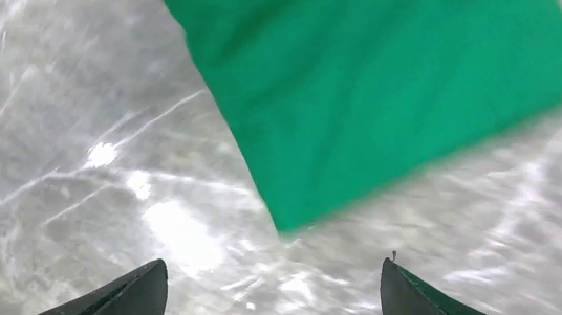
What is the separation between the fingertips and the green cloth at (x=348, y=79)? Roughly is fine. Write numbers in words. Fifteen centimetres
